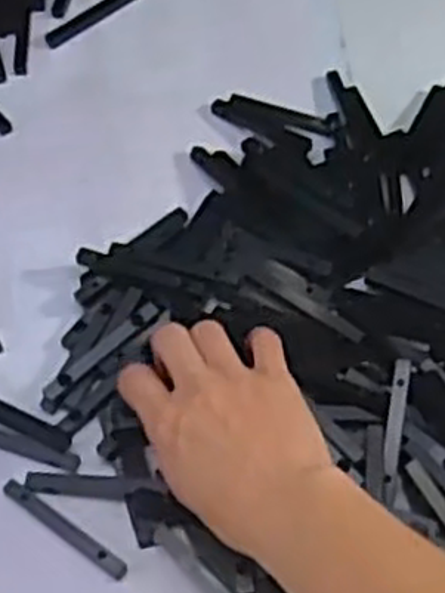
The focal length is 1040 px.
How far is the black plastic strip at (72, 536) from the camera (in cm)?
52.1
